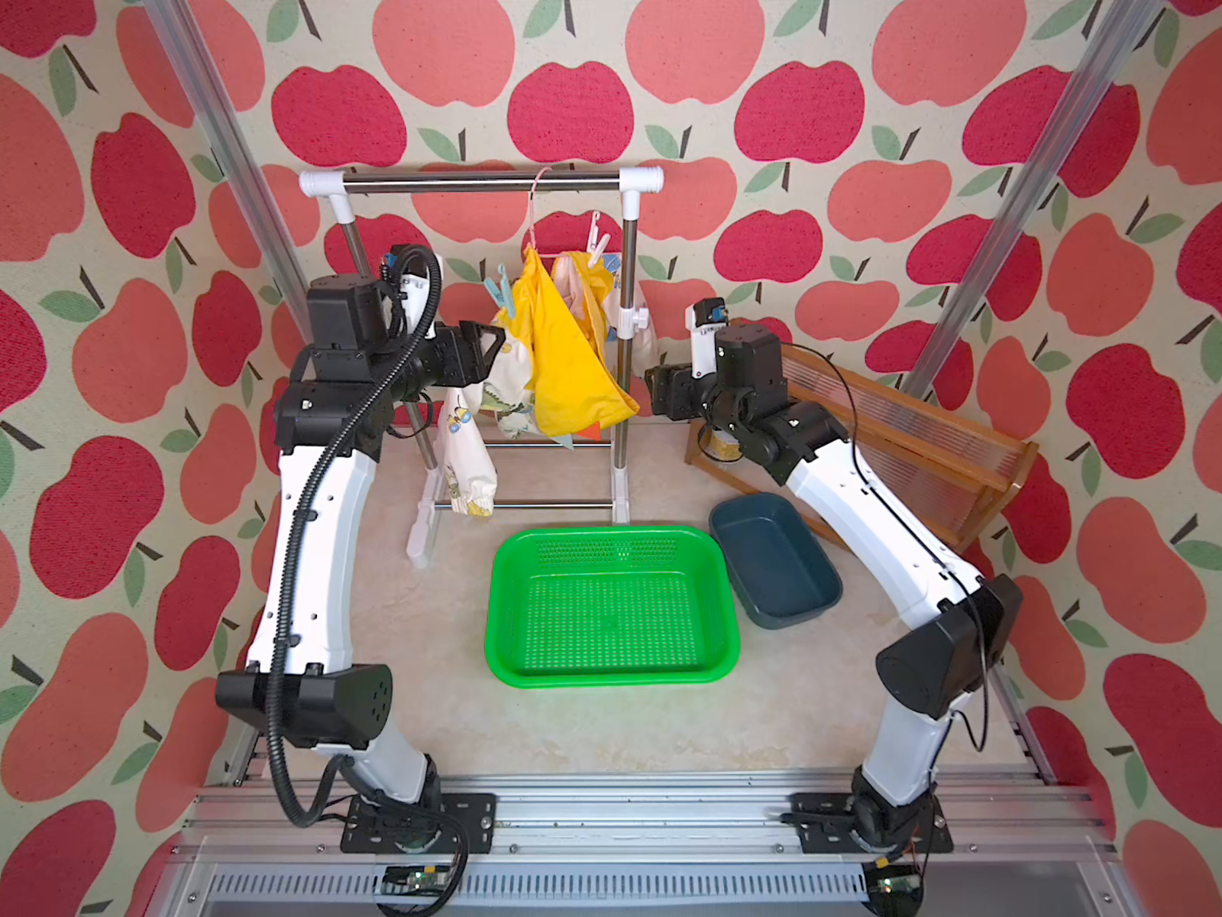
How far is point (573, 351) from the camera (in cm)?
79.1
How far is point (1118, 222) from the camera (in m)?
0.733
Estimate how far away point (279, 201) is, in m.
0.896
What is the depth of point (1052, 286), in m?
0.849
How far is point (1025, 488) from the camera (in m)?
0.739
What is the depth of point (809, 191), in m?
0.906
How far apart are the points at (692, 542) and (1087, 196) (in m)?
0.738
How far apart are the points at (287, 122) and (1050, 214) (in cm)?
114.3
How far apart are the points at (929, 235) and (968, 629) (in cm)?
77.2
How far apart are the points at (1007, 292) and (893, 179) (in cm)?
28.0
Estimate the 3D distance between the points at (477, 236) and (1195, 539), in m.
1.049
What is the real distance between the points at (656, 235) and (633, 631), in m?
0.675
